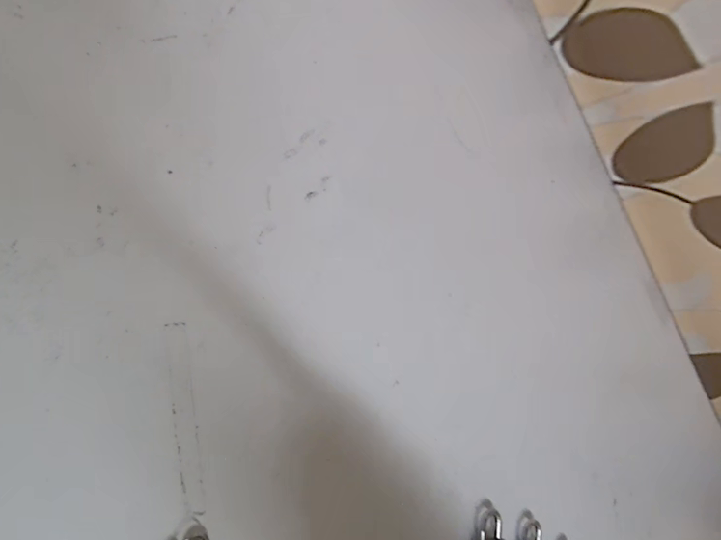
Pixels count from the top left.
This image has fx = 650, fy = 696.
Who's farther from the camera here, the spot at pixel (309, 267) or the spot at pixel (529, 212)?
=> spot at pixel (529, 212)
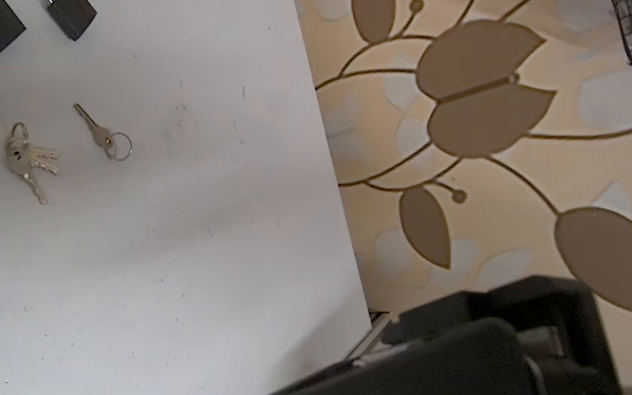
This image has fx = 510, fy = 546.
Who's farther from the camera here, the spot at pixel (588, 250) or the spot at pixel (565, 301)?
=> spot at pixel (588, 250)
